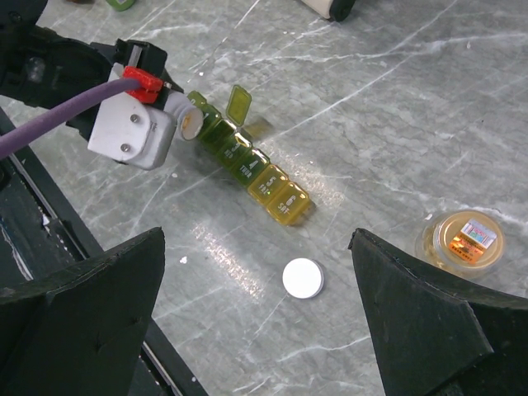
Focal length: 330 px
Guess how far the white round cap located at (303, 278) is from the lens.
roughly 31.7 cm
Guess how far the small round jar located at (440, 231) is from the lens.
roughly 21.6 cm
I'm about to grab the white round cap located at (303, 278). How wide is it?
roughly 3.9 cm
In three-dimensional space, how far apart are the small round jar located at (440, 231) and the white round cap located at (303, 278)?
roughly 14.2 cm
